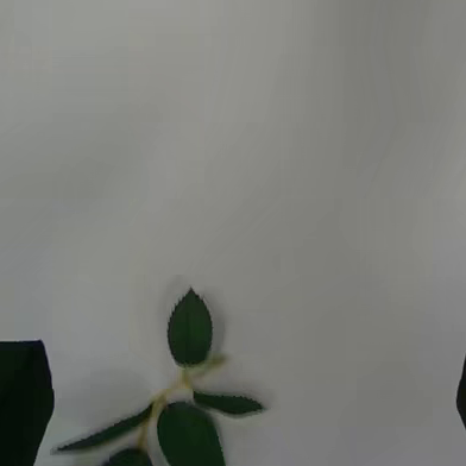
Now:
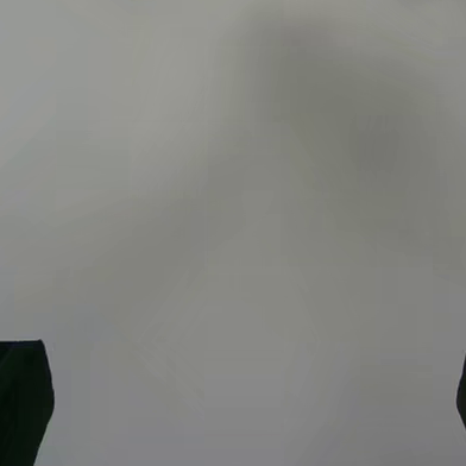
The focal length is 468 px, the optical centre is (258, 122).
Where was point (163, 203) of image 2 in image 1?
out of view
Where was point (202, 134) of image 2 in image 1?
out of view
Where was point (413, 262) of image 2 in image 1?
out of view
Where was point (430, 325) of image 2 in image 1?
out of view
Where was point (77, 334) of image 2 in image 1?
[225, 28]
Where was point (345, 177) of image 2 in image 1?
out of view
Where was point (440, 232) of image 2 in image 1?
out of view
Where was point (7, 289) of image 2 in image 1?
out of view
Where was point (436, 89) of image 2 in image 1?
out of view
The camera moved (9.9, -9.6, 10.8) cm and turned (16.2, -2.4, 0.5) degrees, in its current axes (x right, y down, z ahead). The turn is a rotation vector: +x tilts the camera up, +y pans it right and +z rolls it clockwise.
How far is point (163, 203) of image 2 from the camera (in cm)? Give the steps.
Match in image 1: out of view, so can't triangulate
Depth by eye ≈ 33.7 cm
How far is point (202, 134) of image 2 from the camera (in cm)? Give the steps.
Match in image 1: out of view, so can't triangulate
Depth by eye ≈ 37.5 cm
